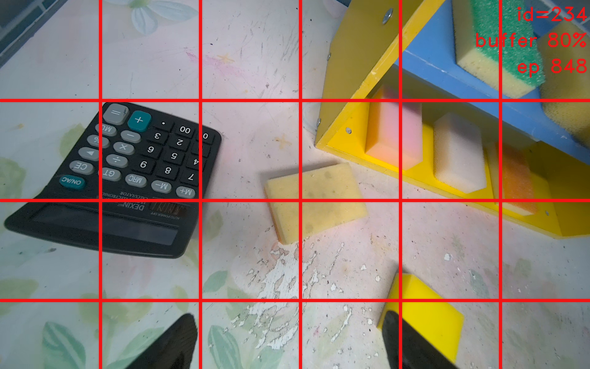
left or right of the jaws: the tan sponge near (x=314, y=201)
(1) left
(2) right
2
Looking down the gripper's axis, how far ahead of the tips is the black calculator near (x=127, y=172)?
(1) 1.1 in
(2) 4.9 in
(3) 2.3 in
2
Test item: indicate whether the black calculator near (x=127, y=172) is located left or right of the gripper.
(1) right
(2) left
2
